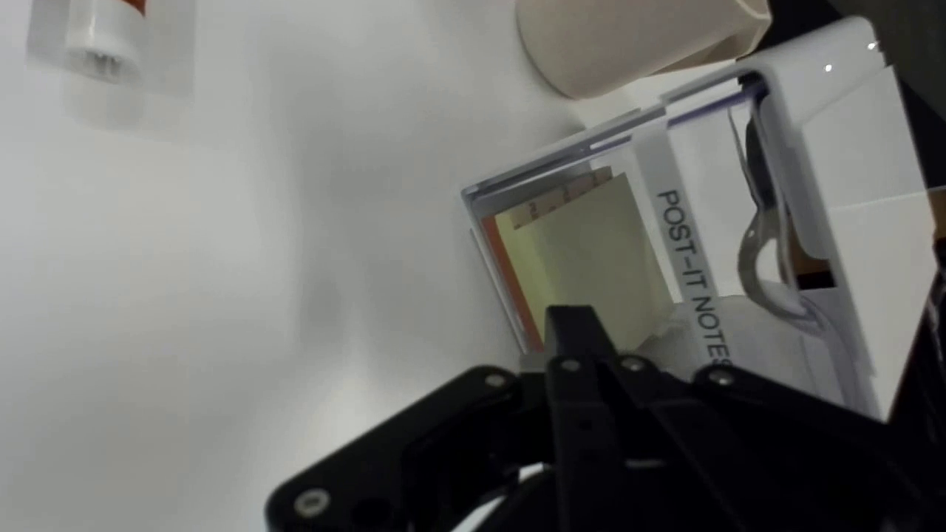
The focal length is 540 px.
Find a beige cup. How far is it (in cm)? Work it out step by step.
Pixel: (602, 43)
Opposite edges: (526, 49), (753, 49)
Size in the image = 753 − 526 = 227 px
True size ≈ 11.4 cm
Distance from the camera = focal length × true size / size in the image = 540 × 11.4 / 227 = 27.1 cm
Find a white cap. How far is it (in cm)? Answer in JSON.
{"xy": [106, 38], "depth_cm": 14.9}
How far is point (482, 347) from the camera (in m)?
0.244
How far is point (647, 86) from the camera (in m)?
0.364
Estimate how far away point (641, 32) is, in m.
0.246
